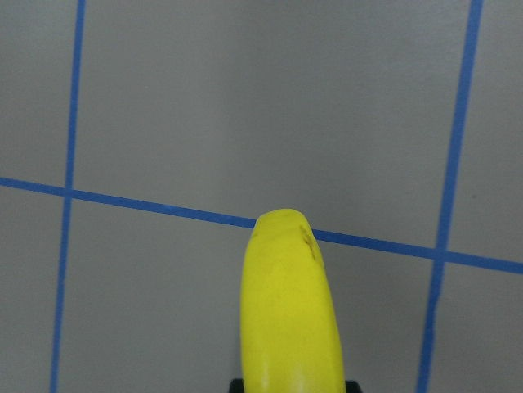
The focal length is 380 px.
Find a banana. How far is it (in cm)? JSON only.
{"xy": [291, 345], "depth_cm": 13.4}
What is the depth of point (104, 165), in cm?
42.3
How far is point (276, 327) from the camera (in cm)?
13.9
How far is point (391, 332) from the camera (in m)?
0.347
